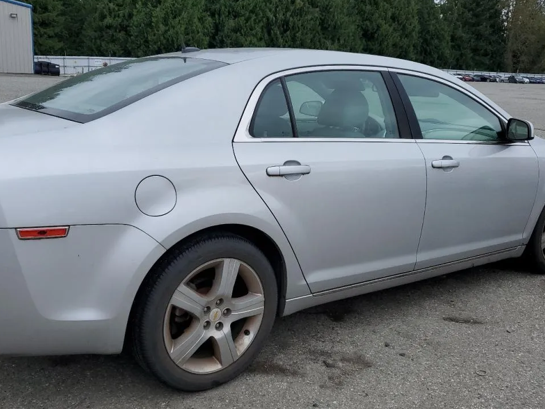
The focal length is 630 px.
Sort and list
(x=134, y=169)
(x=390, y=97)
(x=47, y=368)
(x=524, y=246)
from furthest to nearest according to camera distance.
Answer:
1. (x=524, y=246)
2. (x=390, y=97)
3. (x=47, y=368)
4. (x=134, y=169)

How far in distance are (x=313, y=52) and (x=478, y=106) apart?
120 centimetres

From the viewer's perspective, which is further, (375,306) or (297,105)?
(375,306)

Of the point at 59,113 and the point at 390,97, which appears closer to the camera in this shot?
the point at 59,113

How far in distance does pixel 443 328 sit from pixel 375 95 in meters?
1.39

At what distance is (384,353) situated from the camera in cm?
330

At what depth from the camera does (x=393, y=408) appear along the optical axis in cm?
278

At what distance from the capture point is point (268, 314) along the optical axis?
116 inches

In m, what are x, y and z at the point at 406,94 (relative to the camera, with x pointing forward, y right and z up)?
(3.66, 0.76, 0.63)

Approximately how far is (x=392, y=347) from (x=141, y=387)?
1348mm

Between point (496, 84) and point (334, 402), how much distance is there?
50.6 m

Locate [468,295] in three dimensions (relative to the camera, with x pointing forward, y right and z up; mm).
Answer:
(4203, 1292, -603)

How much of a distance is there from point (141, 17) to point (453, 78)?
44.0 m

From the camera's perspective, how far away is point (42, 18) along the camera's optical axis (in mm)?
48405

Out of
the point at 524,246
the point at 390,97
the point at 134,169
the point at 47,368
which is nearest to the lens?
the point at 134,169

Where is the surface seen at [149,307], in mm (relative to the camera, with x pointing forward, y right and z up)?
(2524, -499, -418)

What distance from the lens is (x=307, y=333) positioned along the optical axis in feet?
11.5

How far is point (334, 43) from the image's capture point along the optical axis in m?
52.2

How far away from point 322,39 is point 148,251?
50.9 meters

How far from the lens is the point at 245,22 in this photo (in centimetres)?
4784

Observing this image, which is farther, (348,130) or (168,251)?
(348,130)

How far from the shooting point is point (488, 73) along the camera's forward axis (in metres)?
63.0

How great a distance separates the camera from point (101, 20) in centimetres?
4666
